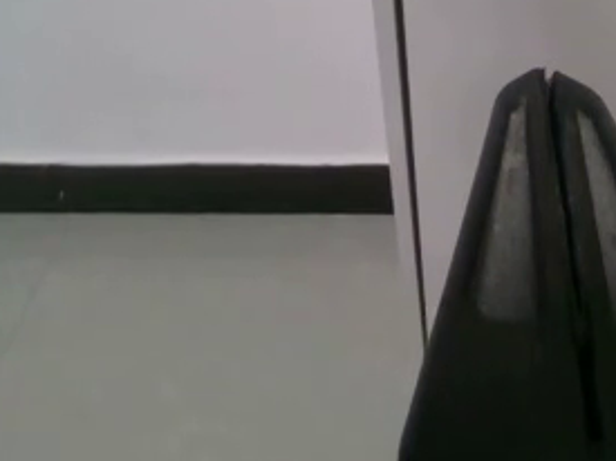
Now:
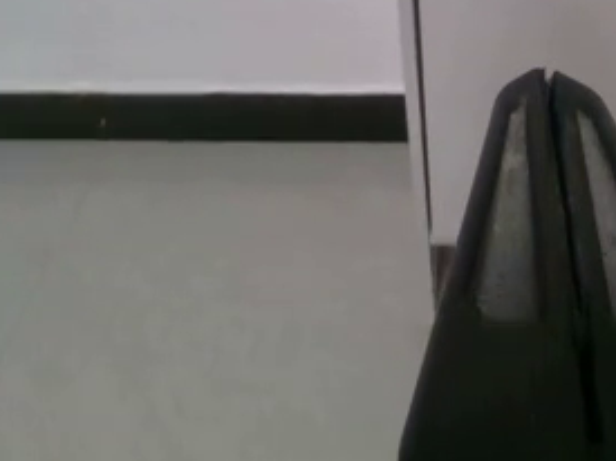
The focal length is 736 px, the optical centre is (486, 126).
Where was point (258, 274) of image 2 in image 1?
[230, 378]
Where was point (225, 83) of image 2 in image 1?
[195, 155]
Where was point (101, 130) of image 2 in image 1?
[60, 203]
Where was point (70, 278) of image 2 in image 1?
[17, 382]
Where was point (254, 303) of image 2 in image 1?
[223, 415]
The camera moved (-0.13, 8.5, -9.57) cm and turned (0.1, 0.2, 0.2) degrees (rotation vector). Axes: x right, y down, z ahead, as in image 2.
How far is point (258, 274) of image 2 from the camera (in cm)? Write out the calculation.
Match in image 1: (230, 378)
Lens distortion: small
Without the rotation = (230, 378) rotated by (-0.1, -0.2, -0.2) degrees = (228, 381)
Disparity in y = 381 − 274 = 107 px
Pixels from centre = 381 − 126 = 255 px
Depth = (focal length × move down − pixels from centre × move ahead) ÷ disparity = (736 × 8.5 − 255 × (-9.57)) ÷ 107 = (6256 − (-2440.35)) ÷ 107 = 8696.35 ÷ 107 = 81.3 cm
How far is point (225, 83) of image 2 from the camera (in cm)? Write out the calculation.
Match in image 1: (195, 155)
Lens distortion: small
Without the rotation = (195, 155) rotated by (-0.1, -0.2, -0.2) degrees = (192, 157)
Disparity in y = 157 − 83 = 74 px
Pixels from centre = 157 − 126 = 31 px
Depth = (focal length × move down − pixels from centre × move ahead) ÷ disparity = (736 × 8.5 − 31 × (-9.57)) ÷ 74 = (6256 − (-296.67)) ÷ 74 = 6552.67 ÷ 74 = 88.5 cm
